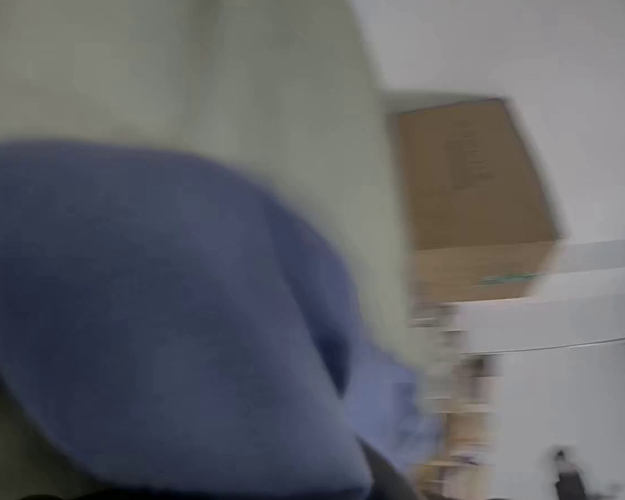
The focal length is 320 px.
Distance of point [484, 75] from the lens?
94.0 centimeters.
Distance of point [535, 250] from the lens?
80.2 centimeters.
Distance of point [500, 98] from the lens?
101.6 centimeters.
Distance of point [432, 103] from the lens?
109.9 centimeters.
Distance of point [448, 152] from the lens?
103.8 centimeters.
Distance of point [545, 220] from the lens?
81.0 centimeters.
